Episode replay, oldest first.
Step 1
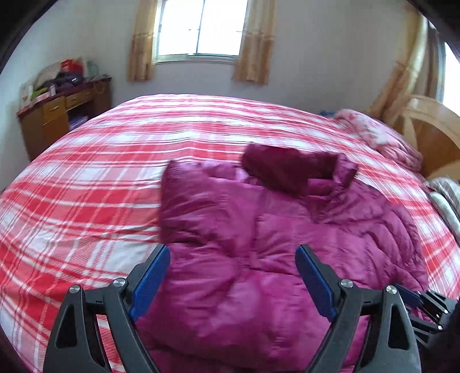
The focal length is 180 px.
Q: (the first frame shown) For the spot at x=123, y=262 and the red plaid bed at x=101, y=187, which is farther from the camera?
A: red plaid bed at x=101, y=187
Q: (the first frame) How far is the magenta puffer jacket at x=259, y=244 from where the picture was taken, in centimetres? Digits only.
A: 15.6
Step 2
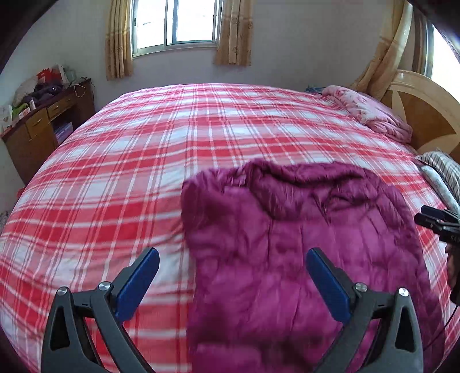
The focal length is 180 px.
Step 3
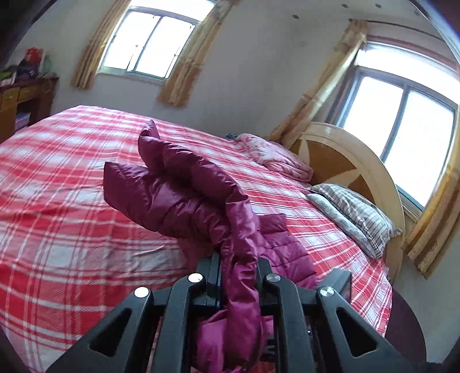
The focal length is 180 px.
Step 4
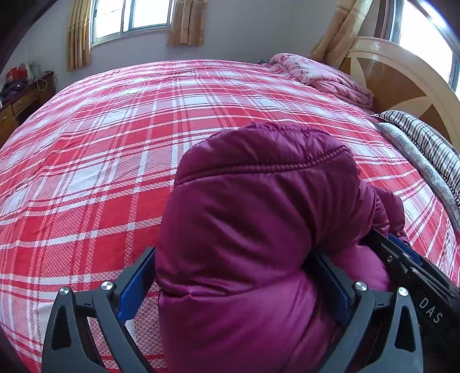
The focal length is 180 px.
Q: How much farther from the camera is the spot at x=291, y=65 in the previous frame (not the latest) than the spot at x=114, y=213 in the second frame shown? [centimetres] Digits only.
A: 151.2
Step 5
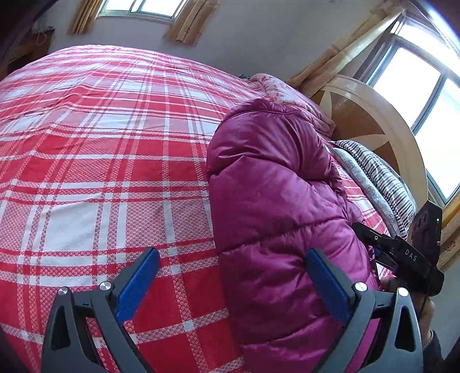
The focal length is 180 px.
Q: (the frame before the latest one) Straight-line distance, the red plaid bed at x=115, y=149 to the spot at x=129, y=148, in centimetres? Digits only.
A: 2.2
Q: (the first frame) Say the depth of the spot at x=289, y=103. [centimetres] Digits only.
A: 173.1
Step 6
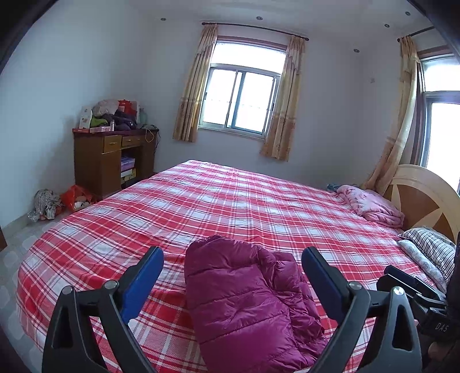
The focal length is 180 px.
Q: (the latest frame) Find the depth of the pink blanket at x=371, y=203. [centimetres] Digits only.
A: 99.7
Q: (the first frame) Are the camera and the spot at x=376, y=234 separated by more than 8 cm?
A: Yes.
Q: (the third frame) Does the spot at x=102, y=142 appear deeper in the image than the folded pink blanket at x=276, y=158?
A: No.
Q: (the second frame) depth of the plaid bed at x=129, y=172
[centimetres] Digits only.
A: 30.4
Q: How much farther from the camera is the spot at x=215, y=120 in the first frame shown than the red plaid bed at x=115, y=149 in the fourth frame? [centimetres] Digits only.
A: 35.8
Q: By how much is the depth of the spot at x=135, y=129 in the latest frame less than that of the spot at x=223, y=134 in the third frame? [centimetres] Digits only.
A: 45.3
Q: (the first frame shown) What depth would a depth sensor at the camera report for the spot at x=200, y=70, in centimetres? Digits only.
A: 155.0
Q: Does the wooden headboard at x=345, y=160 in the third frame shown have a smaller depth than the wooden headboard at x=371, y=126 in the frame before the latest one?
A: No.
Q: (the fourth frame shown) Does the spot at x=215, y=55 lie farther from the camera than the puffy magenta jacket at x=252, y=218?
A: Yes.
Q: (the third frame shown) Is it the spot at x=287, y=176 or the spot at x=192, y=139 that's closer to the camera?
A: spot at x=192, y=139
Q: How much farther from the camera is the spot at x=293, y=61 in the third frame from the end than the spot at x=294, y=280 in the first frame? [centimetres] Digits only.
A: 55.9
